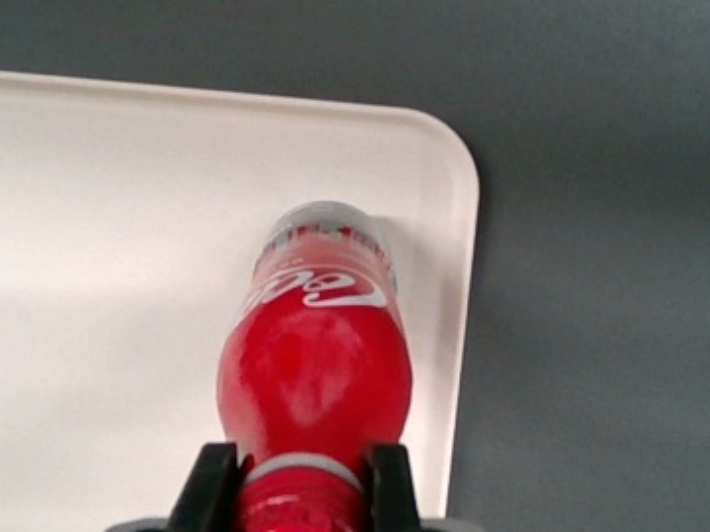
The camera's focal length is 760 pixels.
[INFO] pixel (178, 320) distance to camera (inches): 13
[INFO] point-to-point distance the coke bottle located at (310, 369)–pixel (79, 513) (inches): 9
[INFO] depth at the coke bottle located at (310, 369) (inches): 7
